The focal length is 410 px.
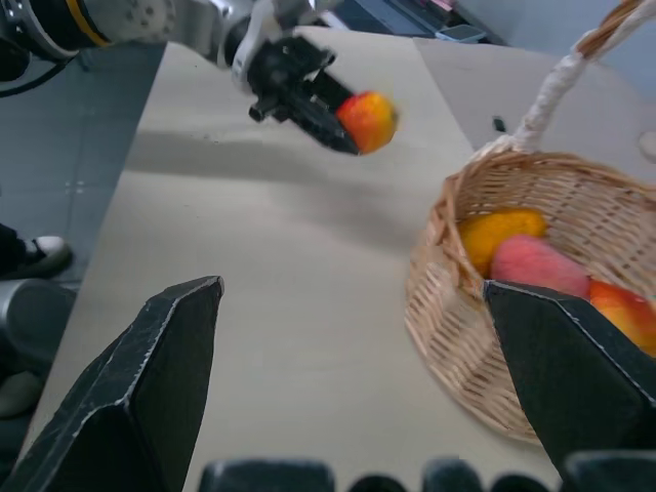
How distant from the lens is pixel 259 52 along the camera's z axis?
0.312 meters

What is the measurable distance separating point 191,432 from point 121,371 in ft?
0.080

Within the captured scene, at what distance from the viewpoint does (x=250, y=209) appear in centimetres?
37.1

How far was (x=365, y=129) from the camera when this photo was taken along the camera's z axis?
1.012ft

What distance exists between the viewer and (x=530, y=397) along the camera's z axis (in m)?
0.084

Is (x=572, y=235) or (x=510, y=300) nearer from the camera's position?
(x=510, y=300)

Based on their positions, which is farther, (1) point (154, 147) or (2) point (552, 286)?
(1) point (154, 147)

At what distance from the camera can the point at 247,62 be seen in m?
0.315

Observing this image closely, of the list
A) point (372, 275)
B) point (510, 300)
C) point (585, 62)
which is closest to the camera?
point (510, 300)

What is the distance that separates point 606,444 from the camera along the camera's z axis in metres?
0.064

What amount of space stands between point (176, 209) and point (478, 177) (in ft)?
0.837

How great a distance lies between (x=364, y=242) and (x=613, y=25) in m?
0.225

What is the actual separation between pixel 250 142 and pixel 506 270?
0.284 metres

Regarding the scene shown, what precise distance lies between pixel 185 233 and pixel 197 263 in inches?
1.36

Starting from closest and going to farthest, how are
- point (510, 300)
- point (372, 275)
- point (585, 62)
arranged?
point (510, 300) < point (585, 62) < point (372, 275)

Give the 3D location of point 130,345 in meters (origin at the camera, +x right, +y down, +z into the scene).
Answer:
(-0.031, 0.016, 0.065)

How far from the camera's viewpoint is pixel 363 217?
38.5cm

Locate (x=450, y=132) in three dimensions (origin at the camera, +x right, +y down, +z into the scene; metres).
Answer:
(0.159, -0.142, 0.511)

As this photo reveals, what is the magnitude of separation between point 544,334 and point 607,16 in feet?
0.803

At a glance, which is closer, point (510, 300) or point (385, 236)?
point (510, 300)

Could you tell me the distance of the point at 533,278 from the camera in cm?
27.1

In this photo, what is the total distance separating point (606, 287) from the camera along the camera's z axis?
275 millimetres

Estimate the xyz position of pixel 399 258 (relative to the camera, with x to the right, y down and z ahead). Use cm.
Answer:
(6.7, 1.2, 36.3)
